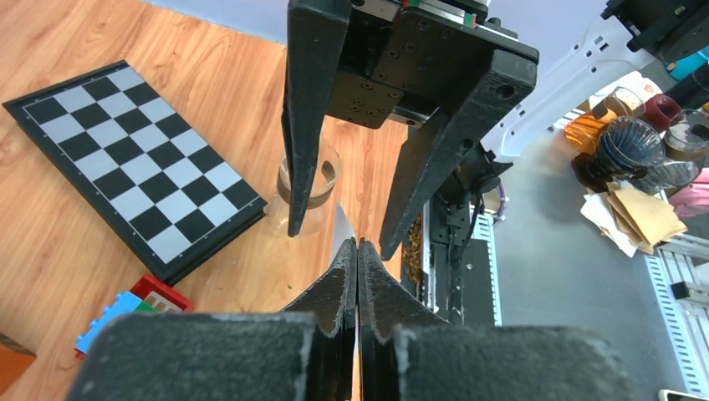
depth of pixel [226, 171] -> 19.5 in
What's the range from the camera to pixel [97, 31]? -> 23.3 in
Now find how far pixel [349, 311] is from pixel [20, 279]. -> 19.8 in
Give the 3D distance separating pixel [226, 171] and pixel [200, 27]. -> 13.5 in
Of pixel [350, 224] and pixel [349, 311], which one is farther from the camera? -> pixel [350, 224]
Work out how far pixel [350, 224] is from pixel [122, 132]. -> 13.3 in
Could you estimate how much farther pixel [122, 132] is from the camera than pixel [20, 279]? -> 3.0 in
